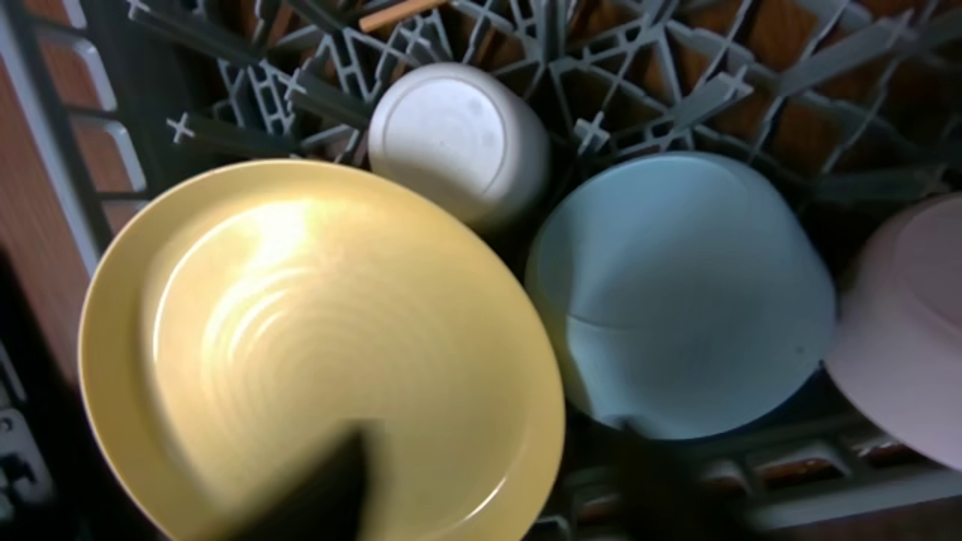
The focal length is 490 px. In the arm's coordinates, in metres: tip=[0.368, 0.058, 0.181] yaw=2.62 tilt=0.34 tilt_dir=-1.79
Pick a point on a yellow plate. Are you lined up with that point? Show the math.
Yellow plate: pixel (302, 307)
Spot straight below the gripper: (504, 338)
Offset right in the image ≈ -0.080 m
Offset up in the image ≈ 0.006 m
Image right, in the arm's axes = (cos(yaw), sin(yaw)) = (cos(2.62), sin(2.62)) = (-0.867, 0.498)
Image up, in the arm's axes = (-sin(yaw), cos(yaw)) = (-0.498, -0.867)
Move = offset right * image right + offset up * image up = -0.080 * (-0.867, 0.498) + 0.006 * (-0.498, -0.867) = (0.066, -0.045) m
Goal = tip + move = (0.368, 0.058) + (0.066, -0.045) = (0.434, 0.013) m
Distance to move = sqrt(0.066^2 + (-0.045)^2) = 0.080 m
Lined up (within 0.02 m)? 0.080 >= 0.02, so no
